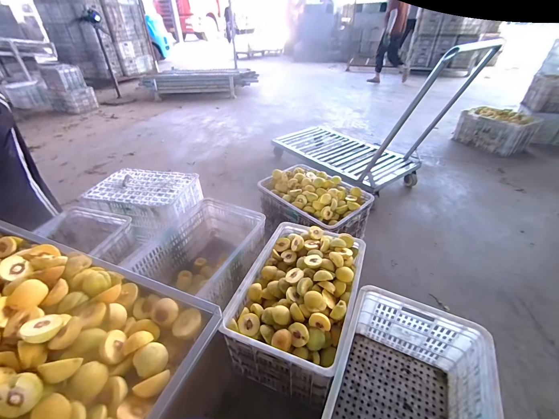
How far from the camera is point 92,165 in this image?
6.858 feet

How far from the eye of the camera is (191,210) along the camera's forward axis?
1193mm

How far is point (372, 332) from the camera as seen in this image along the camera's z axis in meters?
0.934

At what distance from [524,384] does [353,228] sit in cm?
74.8

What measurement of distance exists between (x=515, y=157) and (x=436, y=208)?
105.5cm

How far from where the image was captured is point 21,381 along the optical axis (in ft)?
1.378

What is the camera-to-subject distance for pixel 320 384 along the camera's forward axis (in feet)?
2.385

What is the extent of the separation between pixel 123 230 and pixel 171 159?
1.204 meters

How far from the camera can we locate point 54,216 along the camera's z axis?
114.7cm

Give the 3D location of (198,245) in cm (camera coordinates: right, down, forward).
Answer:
(-40.3, 18.0, 130.7)

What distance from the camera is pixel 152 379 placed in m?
0.493

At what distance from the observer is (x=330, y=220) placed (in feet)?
3.782

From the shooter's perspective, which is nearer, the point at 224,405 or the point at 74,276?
the point at 74,276

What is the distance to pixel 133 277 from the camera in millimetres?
680

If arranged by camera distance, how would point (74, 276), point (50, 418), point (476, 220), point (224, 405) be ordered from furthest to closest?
point (476, 220) → point (224, 405) → point (74, 276) → point (50, 418)

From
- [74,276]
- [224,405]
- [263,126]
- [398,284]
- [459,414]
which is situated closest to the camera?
[74,276]

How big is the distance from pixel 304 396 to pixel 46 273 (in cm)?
76.4

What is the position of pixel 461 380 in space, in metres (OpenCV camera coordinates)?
(0.523, 0.492, 0.750)

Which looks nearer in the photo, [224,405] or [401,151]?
[224,405]

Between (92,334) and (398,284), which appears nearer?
(92,334)

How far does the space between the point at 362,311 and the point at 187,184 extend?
1029 mm

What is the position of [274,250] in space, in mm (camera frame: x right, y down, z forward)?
(-21, 159, 1012)

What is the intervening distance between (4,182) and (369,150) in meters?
1.914
